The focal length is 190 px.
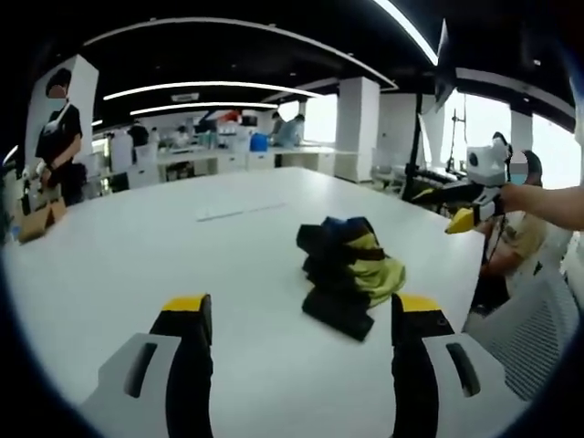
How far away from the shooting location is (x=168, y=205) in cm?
55.8

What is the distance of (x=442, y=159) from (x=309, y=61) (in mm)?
3772

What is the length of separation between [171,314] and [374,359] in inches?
8.30

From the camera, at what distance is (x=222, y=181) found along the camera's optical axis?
0.88 meters

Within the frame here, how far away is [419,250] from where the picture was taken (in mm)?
383

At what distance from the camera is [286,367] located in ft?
0.52

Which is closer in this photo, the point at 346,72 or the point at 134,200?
the point at 134,200

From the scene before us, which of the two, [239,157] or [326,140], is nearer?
[239,157]

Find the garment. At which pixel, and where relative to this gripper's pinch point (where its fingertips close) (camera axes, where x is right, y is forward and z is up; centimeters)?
(349,268), offset (7.4, 14.7, -2.9)

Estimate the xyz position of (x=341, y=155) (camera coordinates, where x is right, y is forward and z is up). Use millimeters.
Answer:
(879, 3944, 1253)

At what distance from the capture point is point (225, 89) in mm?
4935

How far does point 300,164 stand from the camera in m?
3.44

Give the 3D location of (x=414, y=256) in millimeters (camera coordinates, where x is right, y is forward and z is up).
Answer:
(247, 361, -92)

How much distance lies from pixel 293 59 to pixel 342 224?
4.41 meters

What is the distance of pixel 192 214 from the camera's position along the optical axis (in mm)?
503

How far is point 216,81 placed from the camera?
3.83m

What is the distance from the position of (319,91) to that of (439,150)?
152.31 inches

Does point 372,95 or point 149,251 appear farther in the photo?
point 372,95

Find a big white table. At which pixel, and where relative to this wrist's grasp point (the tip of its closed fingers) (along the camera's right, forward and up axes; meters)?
[137,246], offset (-0.370, 0.198, -0.024)
